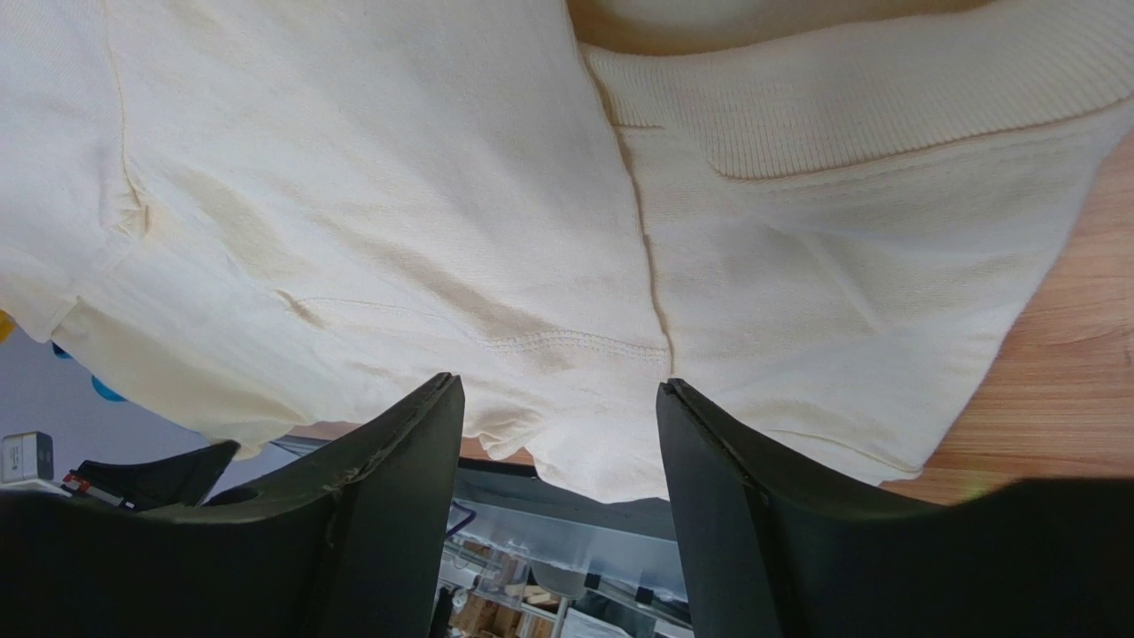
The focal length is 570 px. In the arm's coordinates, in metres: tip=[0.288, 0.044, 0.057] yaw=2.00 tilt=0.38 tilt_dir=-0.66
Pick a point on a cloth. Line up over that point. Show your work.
Cloth: pixel (352, 196)
Going straight down, the gripper lands at: (606, 253)
Gap right in the image ≈ -0.088 m
Gap up in the image ≈ -0.004 m
Image right, in the arm's axes = (cos(yaw), sin(yaw)) = (cos(2.00), sin(2.00)) = (-0.416, 0.909)
Image up, in the arm's axes = (-sin(yaw), cos(yaw)) = (-0.909, -0.416)
Move = gap right × image right + gap up × image up = -0.088 × (-0.416, 0.909) + (-0.004) × (-0.909, -0.416) = (0.040, -0.078) m
Target = tip + move = (0.288, 0.044) + (0.040, -0.078) = (0.328, -0.034) m
Distance to move = √(0.040² + (-0.078)²) = 0.088 m
Lined up before moving (within 0.02 m)? 0.088 ≥ 0.02, so no
